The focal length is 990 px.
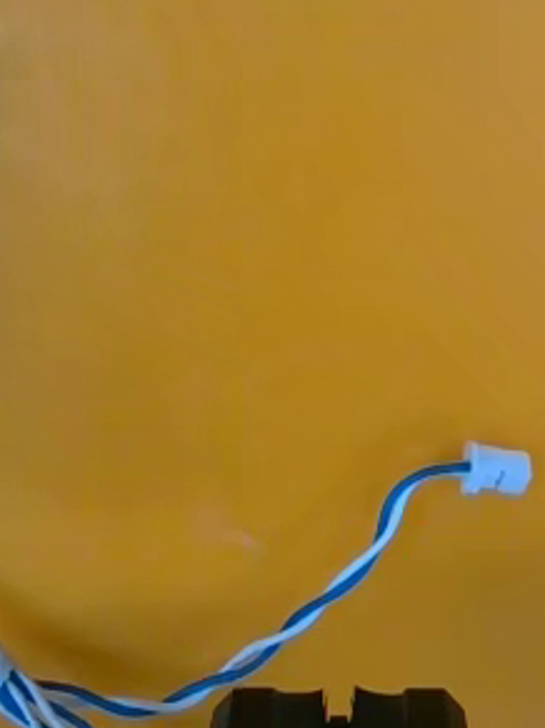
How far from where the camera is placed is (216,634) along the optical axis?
0.461 feet

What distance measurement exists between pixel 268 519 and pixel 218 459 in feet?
0.035

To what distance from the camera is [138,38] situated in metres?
0.121

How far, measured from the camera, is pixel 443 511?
0.441ft

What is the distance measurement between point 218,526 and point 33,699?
0.035 metres

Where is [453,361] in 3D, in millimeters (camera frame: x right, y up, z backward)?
(24, 0, -129)

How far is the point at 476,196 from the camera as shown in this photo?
12.3 centimetres

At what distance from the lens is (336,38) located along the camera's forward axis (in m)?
0.119

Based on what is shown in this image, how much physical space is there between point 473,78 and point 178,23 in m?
0.038

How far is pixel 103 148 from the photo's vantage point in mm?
125

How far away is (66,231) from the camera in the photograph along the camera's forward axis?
0.419 ft

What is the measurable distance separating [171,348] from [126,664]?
4.5 centimetres

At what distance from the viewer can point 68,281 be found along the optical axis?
0.129m

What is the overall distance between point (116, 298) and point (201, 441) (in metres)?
0.022

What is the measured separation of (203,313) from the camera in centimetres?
12.9

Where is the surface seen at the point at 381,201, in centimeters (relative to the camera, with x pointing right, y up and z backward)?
(1.4, 2.1, -12.4)

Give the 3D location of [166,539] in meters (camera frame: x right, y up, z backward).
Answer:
(-0.014, -0.023, -0.137)
